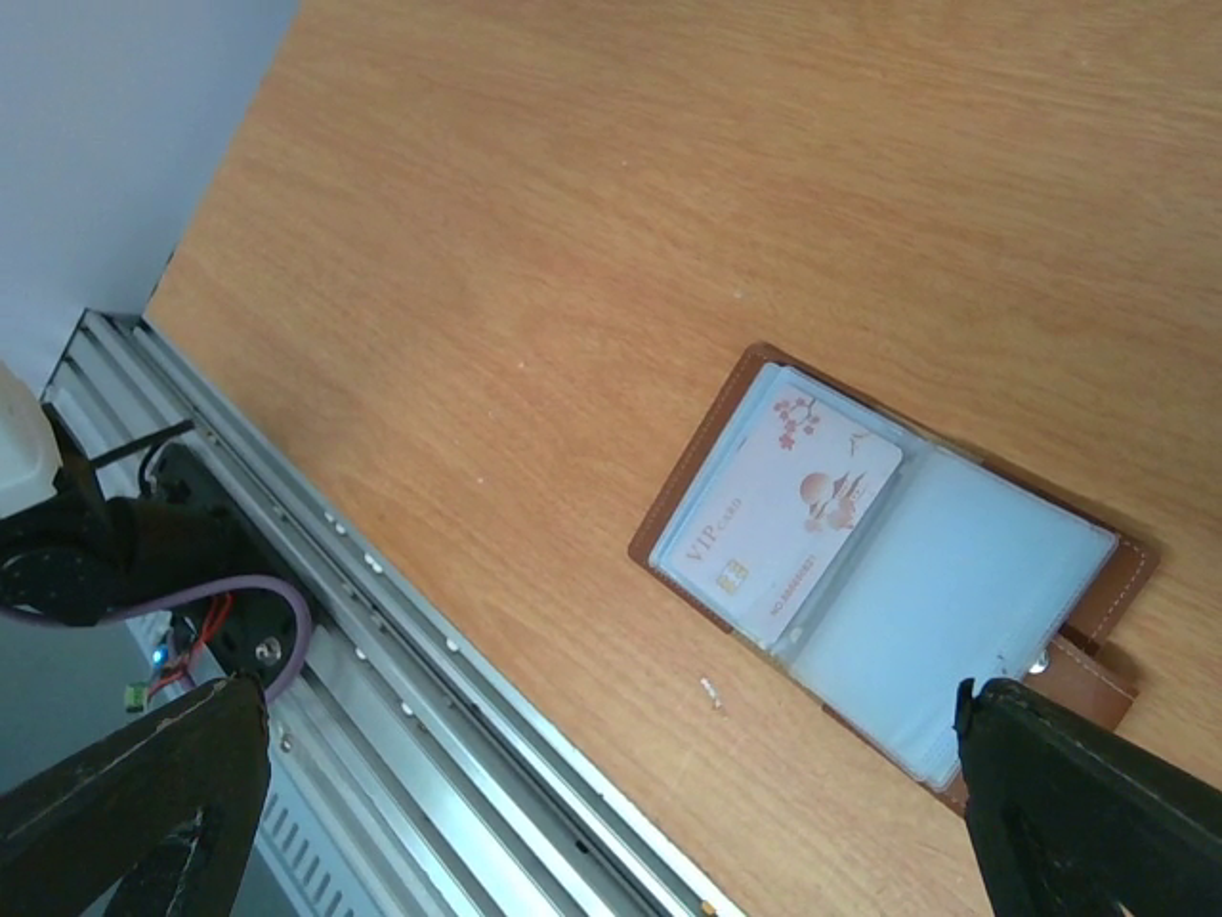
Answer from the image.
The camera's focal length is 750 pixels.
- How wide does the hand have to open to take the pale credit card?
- 5.6 cm
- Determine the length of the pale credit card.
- 8.6 cm
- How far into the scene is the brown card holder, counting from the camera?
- 22.2 cm
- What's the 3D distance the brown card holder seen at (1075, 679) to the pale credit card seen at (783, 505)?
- 10.7 cm
